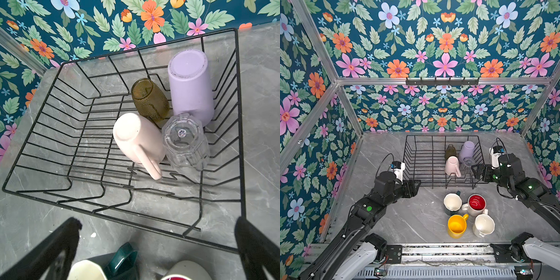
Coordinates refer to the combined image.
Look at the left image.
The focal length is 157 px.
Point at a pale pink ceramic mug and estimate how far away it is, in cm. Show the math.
Location: (136, 138)
Edges: (130, 159), (157, 127)
Size in pixels = sqrt((157 - 130)^2 + (159 - 127)^2) = 42 px
Physical size ≈ 7.2 cm
Distance = focal length * physical size / size in pixels = 157 * 7.2 / 42 = 26.9 cm
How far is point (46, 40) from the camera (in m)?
0.608
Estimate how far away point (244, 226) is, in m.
0.082
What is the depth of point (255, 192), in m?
0.277
